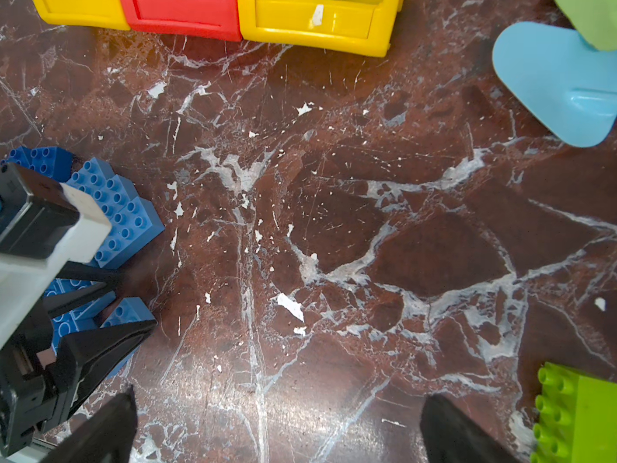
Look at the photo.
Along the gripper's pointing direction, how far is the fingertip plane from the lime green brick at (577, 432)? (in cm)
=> 3.5
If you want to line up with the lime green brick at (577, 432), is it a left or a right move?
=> right
